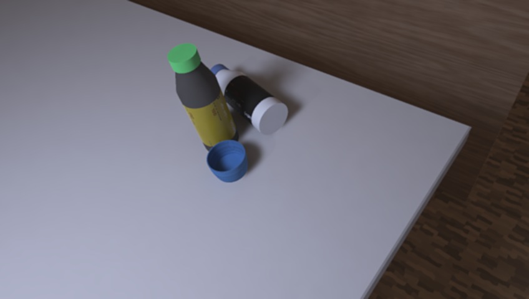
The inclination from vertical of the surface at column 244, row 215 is 90°.
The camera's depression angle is 51°.
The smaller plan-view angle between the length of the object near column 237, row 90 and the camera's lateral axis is 52°.
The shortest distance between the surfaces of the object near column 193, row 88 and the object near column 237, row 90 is 0.5 inches.
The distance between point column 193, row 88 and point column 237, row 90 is 3.6 inches.
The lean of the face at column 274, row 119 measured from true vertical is 0°.
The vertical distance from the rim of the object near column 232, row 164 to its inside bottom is 0.9 inches.
